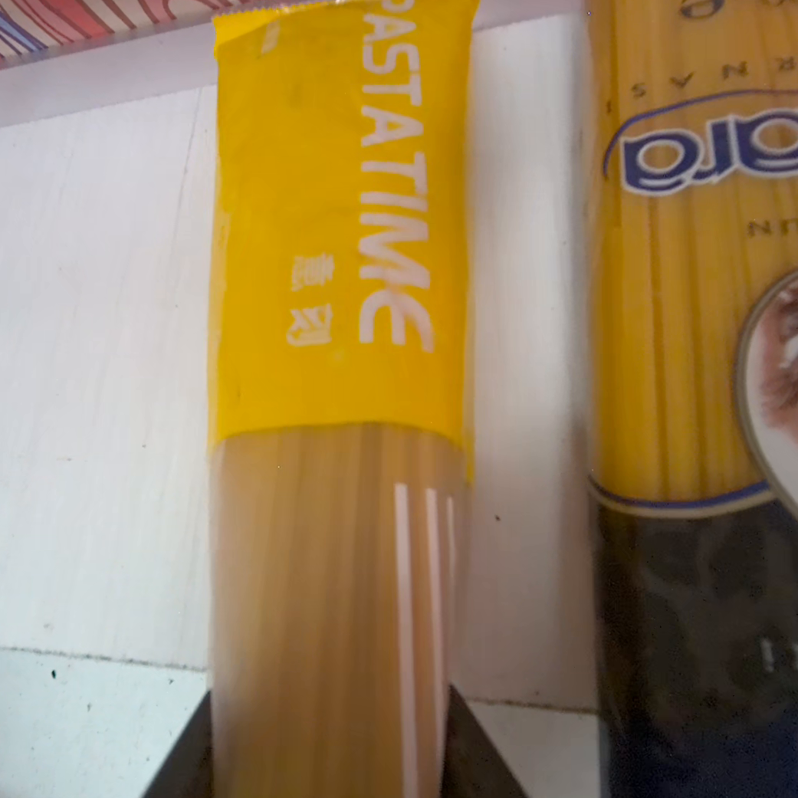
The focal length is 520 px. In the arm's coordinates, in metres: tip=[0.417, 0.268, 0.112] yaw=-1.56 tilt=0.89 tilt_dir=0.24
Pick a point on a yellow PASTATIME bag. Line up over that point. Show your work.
Yellow PASTATIME bag: pixel (343, 87)
Going straight down, the gripper lands at: (317, 712)
Offset right in the picture ≈ 0.009 m
Offset up in the picture ≈ 0.143 m
Picture right, in the arm's axes = (cos(yaw), sin(yaw)) = (cos(-1.56), sin(-1.56)) = (0.011, -1.000)
Picture up, in the arm's axes = (-sin(yaw), cos(yaw)) = (1.000, 0.011)
Move = offset right * picture right + offset up * picture up = 0.009 * (0.011, -1.000) + 0.143 * (1.000, 0.011) = (0.143, -0.007) m
Goal = tip + move = (0.417, 0.268) + (0.143, -0.007) = (0.560, 0.261) m
Length of the move = sqrt(0.143^2 + (-0.007)^2) = 0.143 m
Lined up before moving (within 0.02 m)? 0.143 >= 0.02, so no
